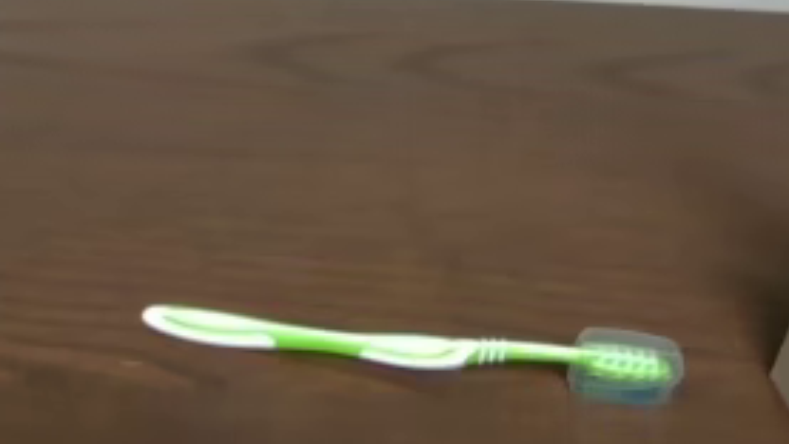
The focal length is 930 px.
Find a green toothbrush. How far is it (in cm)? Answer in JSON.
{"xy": [628, 368], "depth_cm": 31.4}
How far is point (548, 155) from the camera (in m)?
0.46
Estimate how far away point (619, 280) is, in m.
0.38
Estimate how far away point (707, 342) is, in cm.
35.5
